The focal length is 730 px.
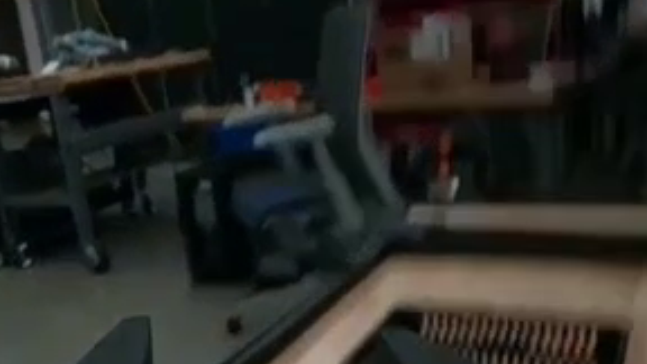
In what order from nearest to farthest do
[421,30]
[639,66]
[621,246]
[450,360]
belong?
[450,360], [639,66], [621,246], [421,30]

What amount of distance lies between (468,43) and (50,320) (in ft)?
6.534

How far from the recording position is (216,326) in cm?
273.5

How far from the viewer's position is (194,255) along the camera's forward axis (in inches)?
128.02

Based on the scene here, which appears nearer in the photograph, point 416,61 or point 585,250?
point 585,250

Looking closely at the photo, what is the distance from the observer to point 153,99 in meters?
4.083

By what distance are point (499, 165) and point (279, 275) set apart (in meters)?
0.938

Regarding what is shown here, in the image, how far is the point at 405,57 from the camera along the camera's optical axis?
272.0cm

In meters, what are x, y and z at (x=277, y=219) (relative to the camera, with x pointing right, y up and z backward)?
(-0.163, -0.129, -2.487)

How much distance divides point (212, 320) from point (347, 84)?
1.083 meters

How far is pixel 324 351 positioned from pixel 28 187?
3.620 m

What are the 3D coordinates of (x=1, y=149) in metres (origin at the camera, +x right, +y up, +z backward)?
(-1.754, 0.180, -3.806)

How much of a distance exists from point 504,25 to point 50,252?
8.591ft

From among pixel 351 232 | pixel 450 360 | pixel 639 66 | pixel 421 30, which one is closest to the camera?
pixel 450 360

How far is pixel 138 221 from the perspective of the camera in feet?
14.493

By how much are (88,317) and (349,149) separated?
139.3 centimetres

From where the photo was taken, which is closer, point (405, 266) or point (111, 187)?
point (405, 266)

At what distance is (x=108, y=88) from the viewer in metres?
3.960

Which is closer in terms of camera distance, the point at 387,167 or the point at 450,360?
the point at 450,360

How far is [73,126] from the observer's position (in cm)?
379.2

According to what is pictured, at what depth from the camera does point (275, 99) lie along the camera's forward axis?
3.024m

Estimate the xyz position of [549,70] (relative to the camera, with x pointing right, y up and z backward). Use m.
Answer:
(0.823, 0.405, -2.835)

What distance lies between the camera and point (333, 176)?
232.2 centimetres
